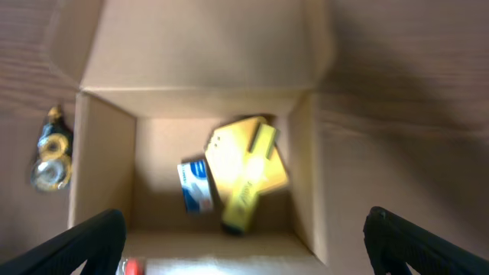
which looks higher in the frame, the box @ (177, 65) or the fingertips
the box @ (177, 65)
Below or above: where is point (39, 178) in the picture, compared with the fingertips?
above
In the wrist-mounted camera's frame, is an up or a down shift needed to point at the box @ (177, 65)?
up
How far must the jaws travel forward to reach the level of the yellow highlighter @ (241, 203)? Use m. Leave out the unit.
0.13
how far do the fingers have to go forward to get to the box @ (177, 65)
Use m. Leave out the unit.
0.14
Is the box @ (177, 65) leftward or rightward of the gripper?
left
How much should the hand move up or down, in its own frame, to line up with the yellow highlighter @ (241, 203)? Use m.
0.10 down
